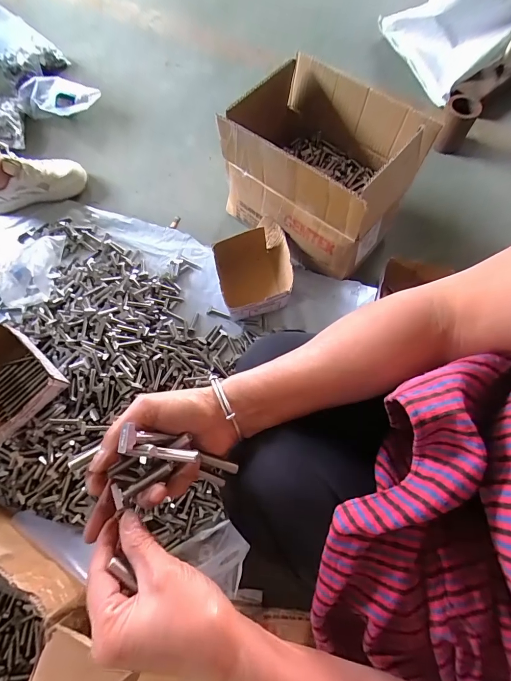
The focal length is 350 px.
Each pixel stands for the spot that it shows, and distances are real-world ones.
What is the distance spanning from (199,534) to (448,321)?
0.544 m

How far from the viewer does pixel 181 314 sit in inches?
31.00

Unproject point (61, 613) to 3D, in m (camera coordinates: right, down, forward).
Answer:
(-0.252, 0.356, 0.450)

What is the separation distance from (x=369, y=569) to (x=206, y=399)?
0.596 ft

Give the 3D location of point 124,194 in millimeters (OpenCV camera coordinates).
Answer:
(-362, -404, 955)

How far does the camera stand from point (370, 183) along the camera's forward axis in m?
0.558

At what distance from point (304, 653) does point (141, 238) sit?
857 millimetres

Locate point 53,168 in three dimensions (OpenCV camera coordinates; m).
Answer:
(-0.505, -0.431, 0.865)

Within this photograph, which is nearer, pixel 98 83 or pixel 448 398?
pixel 448 398

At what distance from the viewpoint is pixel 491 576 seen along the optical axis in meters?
0.268

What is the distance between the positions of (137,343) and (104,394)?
0.113 metres

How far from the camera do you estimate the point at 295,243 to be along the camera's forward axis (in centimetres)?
77.3

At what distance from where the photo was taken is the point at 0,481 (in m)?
0.648

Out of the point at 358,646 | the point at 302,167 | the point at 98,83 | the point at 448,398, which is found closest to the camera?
the point at 448,398

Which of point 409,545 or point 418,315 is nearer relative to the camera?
point 409,545

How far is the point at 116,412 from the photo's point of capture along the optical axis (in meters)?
0.643

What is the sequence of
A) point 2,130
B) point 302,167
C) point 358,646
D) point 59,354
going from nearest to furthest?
point 358,646, point 302,167, point 59,354, point 2,130

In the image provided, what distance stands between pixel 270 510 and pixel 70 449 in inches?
19.26

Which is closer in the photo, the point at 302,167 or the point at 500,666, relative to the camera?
the point at 500,666

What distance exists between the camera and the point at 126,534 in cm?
25.0

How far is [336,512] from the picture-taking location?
259mm

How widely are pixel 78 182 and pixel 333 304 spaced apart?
0.711 metres

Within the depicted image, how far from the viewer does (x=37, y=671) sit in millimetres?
425
